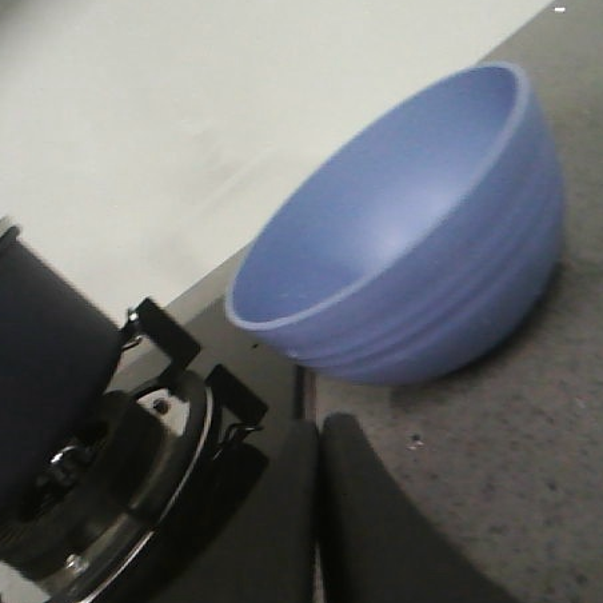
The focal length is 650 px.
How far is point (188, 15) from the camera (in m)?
0.54
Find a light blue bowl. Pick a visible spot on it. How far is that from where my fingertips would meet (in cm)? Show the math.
Where the fingertips would meet: at (329, 465), depth ≈ 11.7 cm
Light blue bowl: at (371, 228), depth ≈ 33.7 cm
Forward = object depth - fingertip depth = 33.7 - 11.7 = 22.0 cm
Right of the fingertips ≈ 2.3 cm
Down from the fingertips ≈ -6.2 cm
Distance = sqrt(forward^2 + right^2 + down^2) = sqrt(22.0^2 + 2.3^2 + (-6.2)^2) = 23.0 cm
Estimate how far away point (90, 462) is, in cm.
32.4
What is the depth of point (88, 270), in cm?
62.8
